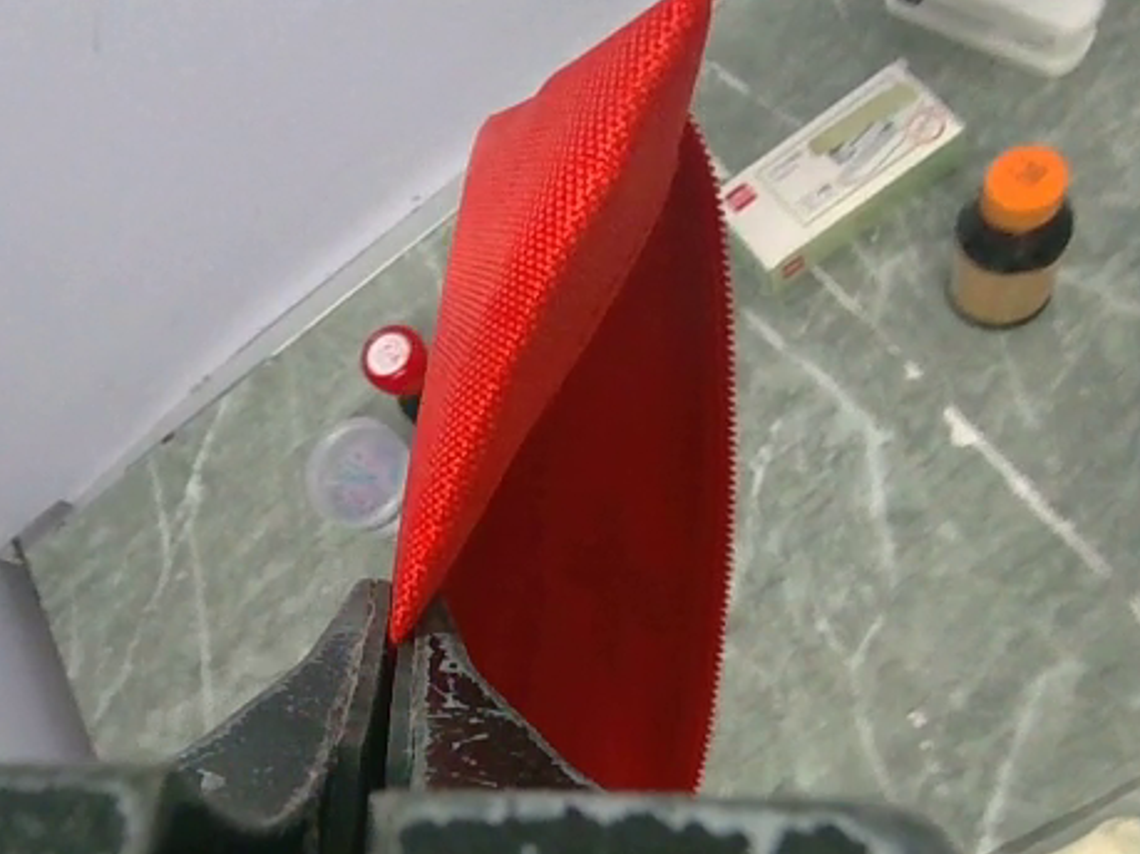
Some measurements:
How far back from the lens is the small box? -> Roughly 47.9 centimetres.
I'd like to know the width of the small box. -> I'd put it at 5.7 centimetres.
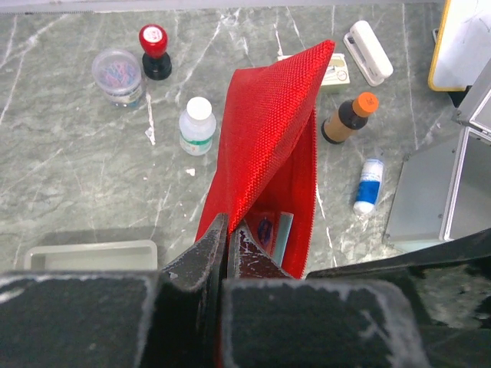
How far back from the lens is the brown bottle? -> Roughly 41.1 centimetres.
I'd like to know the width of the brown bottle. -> I'd put it at 4.2 centimetres.
